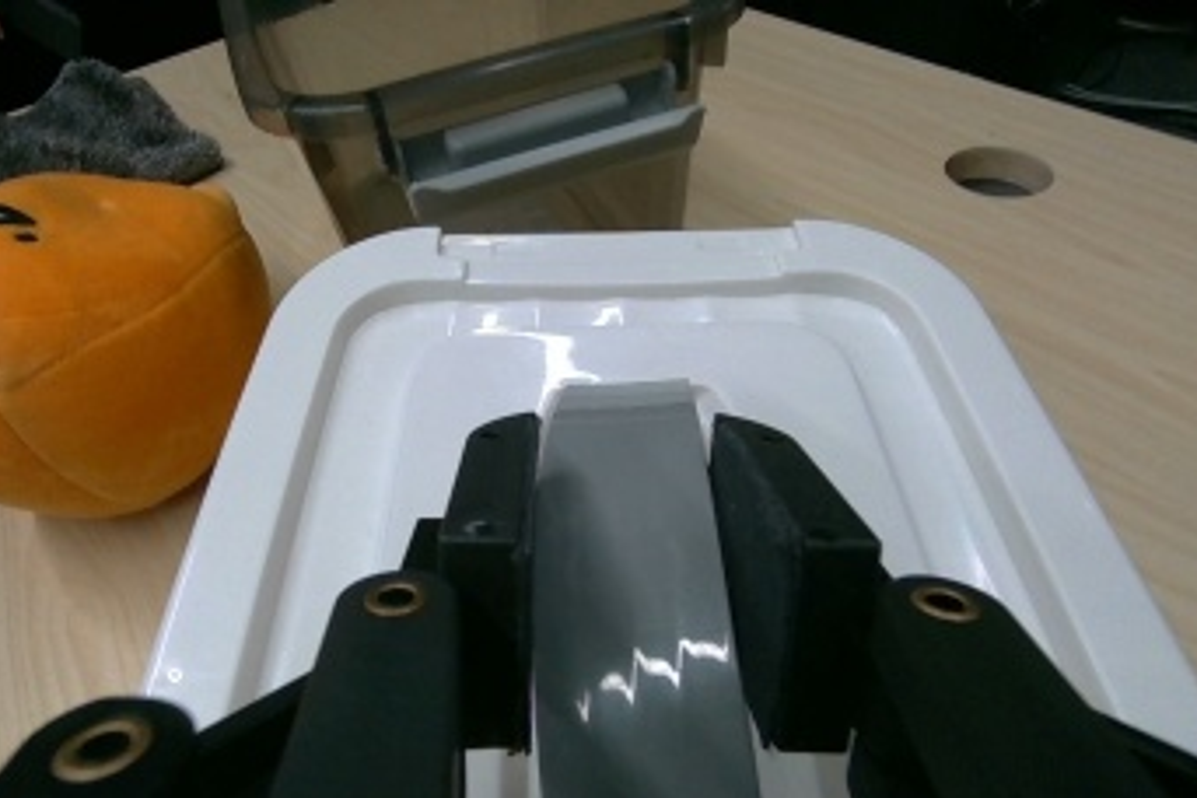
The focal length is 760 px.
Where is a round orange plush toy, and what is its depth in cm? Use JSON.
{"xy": [71, 323], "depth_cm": 21.6}
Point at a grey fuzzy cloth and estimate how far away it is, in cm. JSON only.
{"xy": [103, 131], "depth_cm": 46.3}
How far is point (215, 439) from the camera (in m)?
0.267
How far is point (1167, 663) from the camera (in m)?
0.101
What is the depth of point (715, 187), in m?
0.397
